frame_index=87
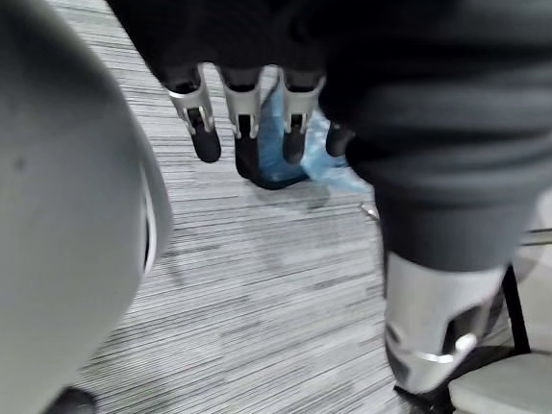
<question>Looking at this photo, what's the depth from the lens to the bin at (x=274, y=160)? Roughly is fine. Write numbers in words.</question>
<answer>Sixty-one centimetres.</answer>
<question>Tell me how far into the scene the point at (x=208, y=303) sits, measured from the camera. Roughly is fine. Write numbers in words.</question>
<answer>Fifty-nine centimetres.</answer>
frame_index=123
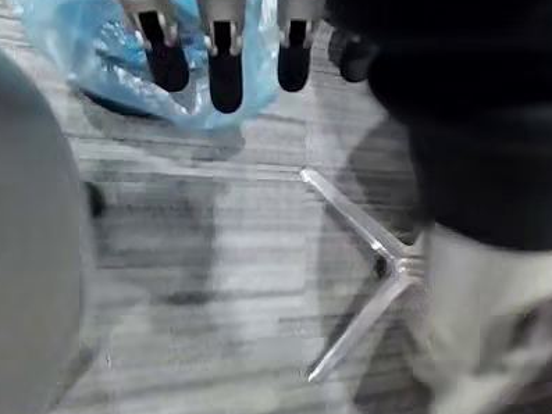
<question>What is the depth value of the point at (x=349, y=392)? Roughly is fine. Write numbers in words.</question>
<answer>Seventy centimetres.</answer>
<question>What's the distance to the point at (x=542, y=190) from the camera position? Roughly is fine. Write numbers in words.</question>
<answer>Twelve centimetres.</answer>
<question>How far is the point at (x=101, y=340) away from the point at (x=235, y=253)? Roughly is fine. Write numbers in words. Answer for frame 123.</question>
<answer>Twenty-one centimetres.</answer>
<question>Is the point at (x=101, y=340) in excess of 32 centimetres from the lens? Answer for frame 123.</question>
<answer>Yes.</answer>
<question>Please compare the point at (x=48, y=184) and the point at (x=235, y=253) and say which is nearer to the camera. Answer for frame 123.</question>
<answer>The point at (x=48, y=184).</answer>
